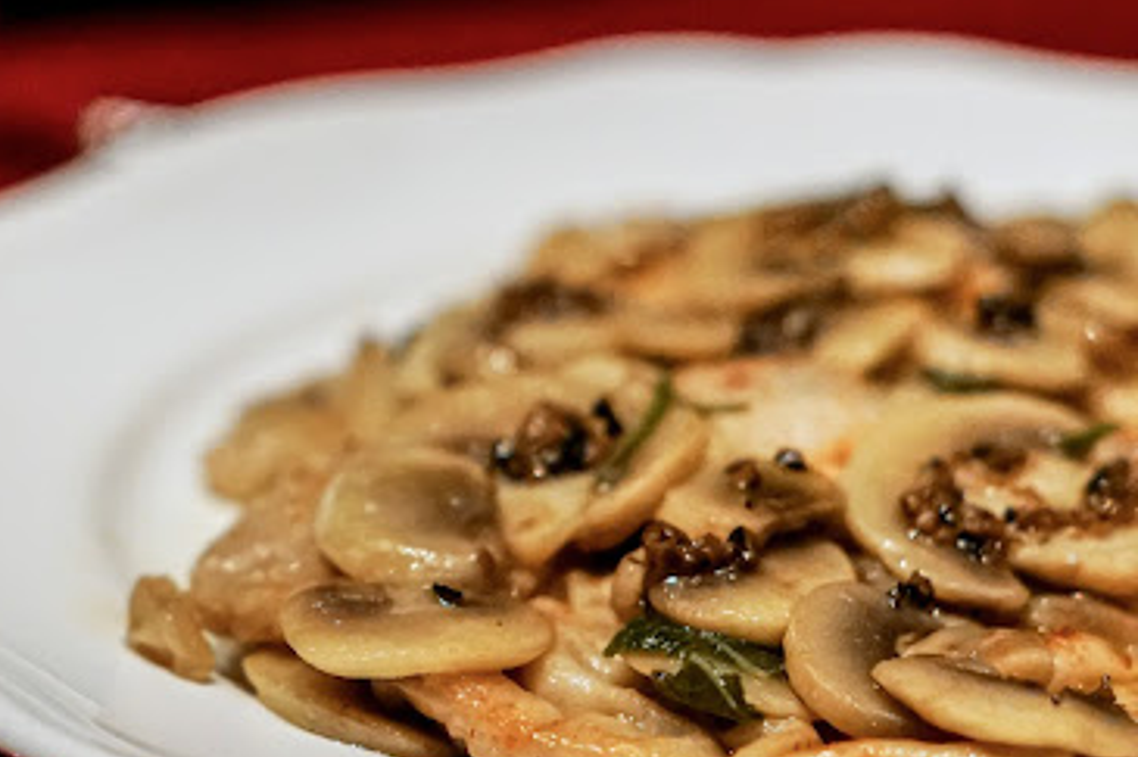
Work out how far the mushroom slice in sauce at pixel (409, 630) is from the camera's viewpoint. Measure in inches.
about 14.7 in
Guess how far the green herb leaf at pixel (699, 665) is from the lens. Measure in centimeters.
about 37.3 cm
